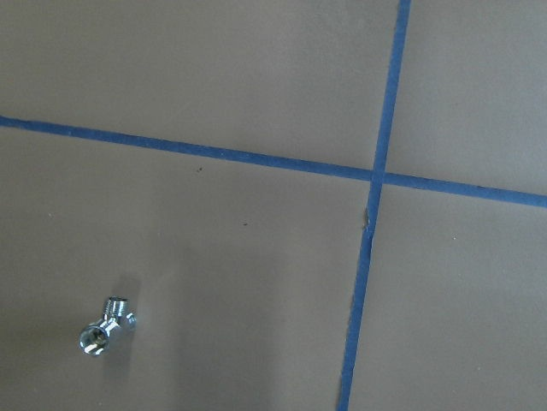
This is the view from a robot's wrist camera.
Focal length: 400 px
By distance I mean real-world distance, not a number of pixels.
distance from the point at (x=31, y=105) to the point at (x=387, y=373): 411 mm
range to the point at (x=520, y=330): 338 mm
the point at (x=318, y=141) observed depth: 355 mm
